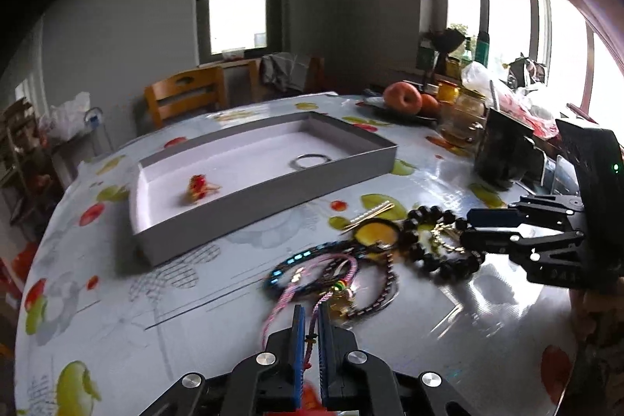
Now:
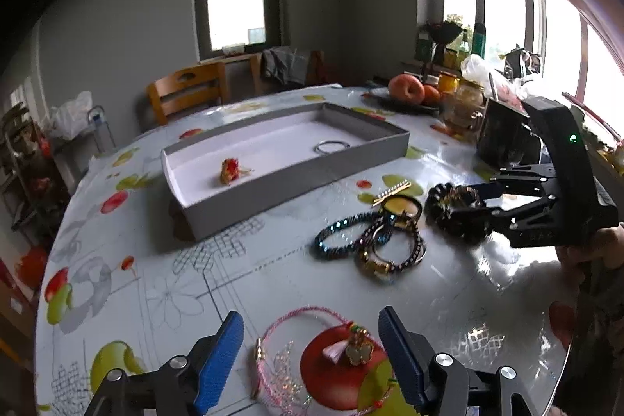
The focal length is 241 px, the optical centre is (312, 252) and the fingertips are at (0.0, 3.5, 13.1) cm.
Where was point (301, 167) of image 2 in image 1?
[271, 185]
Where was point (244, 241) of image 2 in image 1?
[198, 269]
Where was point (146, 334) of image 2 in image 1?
[99, 360]
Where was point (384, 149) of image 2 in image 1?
[367, 164]
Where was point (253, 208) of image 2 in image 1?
[214, 232]
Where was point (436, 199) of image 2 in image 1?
[412, 224]
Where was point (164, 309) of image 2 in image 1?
[116, 337]
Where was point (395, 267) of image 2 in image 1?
[355, 313]
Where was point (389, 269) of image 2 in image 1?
[347, 315]
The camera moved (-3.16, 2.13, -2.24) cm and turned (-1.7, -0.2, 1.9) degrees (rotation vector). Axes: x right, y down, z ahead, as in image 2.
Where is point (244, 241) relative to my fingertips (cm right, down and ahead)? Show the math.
Same point in image 1: (198, 269)
Lens distortion: too large to triangulate
Depth by eye ≈ 19.7 cm
Right of the camera ≈ -5.7 cm
Down from the camera ≈ -1.0 cm
Offset = (right, down, depth) - fingertips = (-5.7, -1.0, 19.7) - (0.0, 3.5, 13.1) = (-5.7, -4.5, 6.6) cm
Would the fingertips close on that exact spot? no
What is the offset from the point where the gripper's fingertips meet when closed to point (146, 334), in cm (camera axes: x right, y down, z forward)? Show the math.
Same point in image 1: (99, 360)
Lens distortion: too large to triangulate
Depth by eye ≈ 13.7 cm
Right of the camera ≈ -12.0 cm
Down from the camera ≈ 6.0 cm
Offset = (right, down, depth) - fingertips = (-12.0, 6.0, 13.7) - (0.0, 3.5, 13.1) = (-12.0, 2.5, 0.6) cm
Would the fingertips close on that exact spot? no
